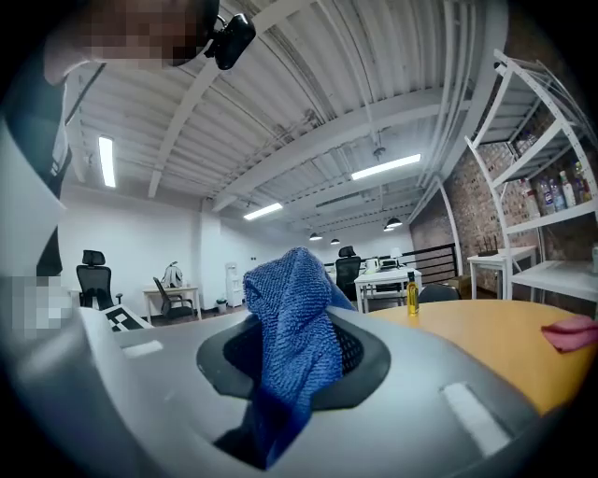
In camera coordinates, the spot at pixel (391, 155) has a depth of 7.9 ft.
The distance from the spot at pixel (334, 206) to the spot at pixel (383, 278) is 10.0 ft.
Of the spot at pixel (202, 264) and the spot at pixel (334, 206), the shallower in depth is the spot at pixel (202, 264).
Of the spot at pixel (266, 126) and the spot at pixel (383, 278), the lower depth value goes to the spot at pixel (383, 278).
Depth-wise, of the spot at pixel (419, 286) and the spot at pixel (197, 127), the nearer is the spot at pixel (419, 286).
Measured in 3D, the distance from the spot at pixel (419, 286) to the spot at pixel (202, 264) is 13.6 ft.
